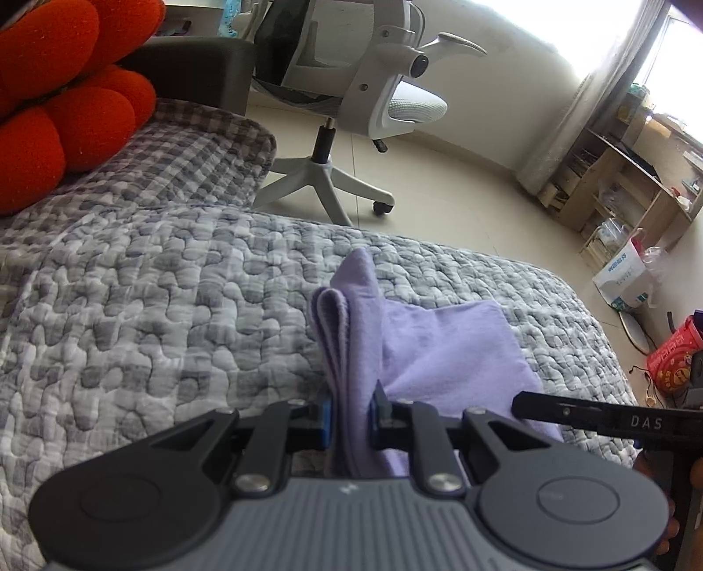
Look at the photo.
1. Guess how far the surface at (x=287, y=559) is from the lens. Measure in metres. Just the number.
0.040
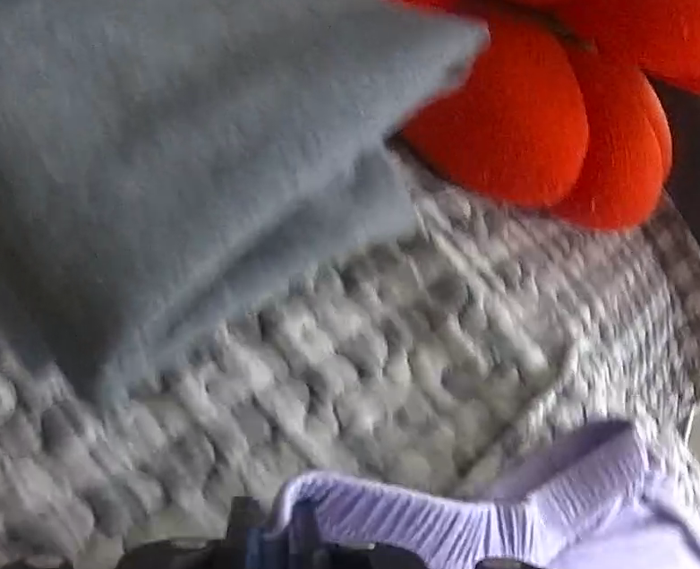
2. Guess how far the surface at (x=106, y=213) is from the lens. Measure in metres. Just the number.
0.107
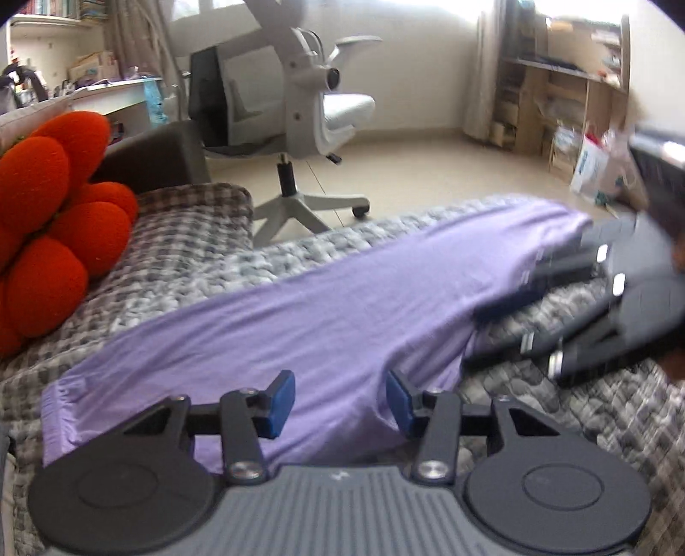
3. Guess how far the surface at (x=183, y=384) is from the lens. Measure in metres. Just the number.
0.202
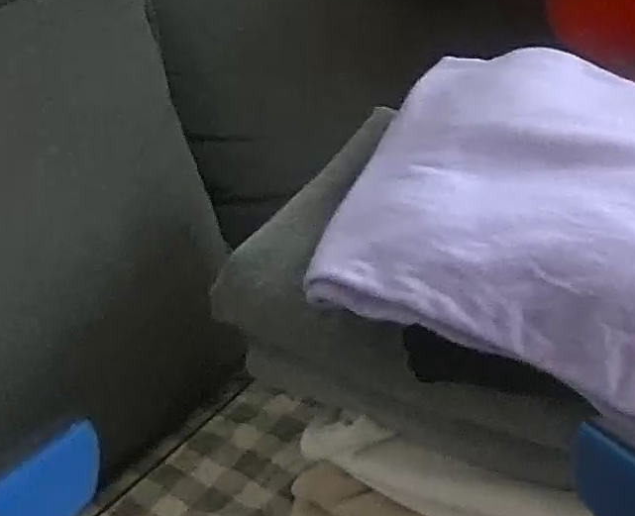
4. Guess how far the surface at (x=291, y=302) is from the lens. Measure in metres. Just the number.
0.282
